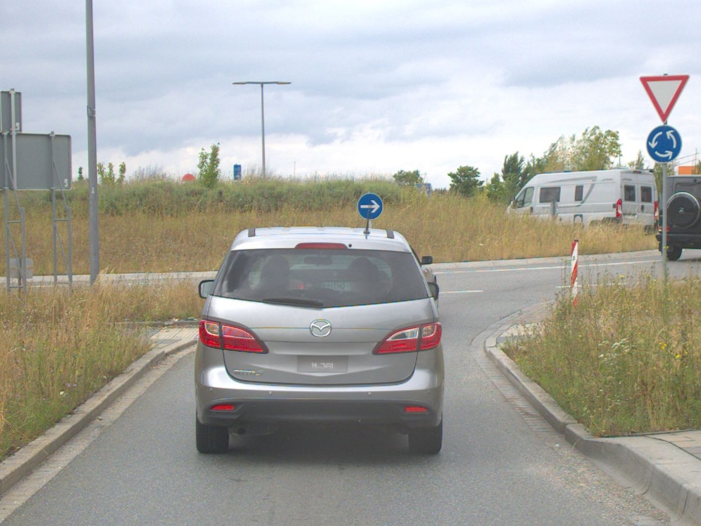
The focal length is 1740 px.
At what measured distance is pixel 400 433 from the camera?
11.8m

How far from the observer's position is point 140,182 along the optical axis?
46942mm

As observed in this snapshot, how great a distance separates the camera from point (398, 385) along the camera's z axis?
449 inches

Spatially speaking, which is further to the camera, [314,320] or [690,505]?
[314,320]

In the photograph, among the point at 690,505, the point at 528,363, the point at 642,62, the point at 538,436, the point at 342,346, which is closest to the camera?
the point at 690,505

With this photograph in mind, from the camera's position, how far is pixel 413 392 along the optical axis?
37.4 feet

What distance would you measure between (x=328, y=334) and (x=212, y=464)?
122cm

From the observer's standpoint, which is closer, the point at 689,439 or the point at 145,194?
the point at 689,439

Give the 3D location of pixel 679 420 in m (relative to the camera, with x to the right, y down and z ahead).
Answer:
(2.39, 1.13, 12.64)

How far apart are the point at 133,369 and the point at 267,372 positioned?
5755mm

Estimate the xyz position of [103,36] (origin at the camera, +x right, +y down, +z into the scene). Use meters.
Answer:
(-3.74, -3.40, 26.23)

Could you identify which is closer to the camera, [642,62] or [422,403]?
[422,403]

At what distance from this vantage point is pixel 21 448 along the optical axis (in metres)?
11.5

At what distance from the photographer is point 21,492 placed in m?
10.5

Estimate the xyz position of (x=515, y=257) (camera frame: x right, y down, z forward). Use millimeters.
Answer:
(3700, -123, 39004)

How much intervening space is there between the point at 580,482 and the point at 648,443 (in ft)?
3.32

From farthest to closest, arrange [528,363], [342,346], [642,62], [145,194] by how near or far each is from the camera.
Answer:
[145,194]
[642,62]
[528,363]
[342,346]

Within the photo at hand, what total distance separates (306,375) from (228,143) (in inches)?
1400

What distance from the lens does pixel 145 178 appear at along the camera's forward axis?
4723 cm

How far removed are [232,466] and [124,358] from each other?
19.1ft

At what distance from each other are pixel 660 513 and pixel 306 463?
9.33ft

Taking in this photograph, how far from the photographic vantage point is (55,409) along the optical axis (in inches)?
515

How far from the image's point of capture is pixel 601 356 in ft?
49.6
